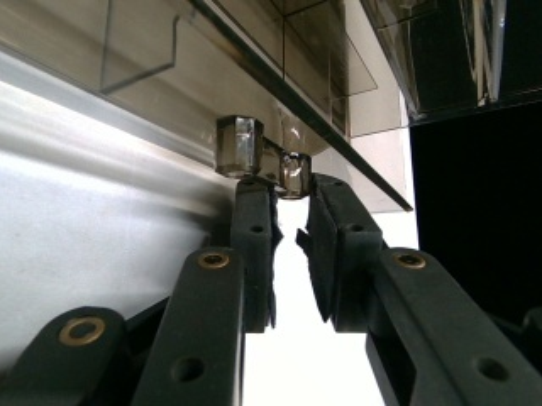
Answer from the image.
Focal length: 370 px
[request] From the surface at <259, 335>, how far is the small smoky knob at <283, 166>?
[reply] About 0.052m.
[request] Please tell me whether the surface at <99, 273> or the surface at <259, 335> is farther from the camera.
[reply] The surface at <259, 335>.
[request] what depth is the surface at <359, 285> at
[reply] About 0.074m.
[request] Which is the more faraway one, the small smoky knob at <283, 166> or the surface at <515, 102>?
[reply] The surface at <515, 102>.
[request] What distance separates the surface at <444, 56> from the camera?
[reply] About 0.135m.
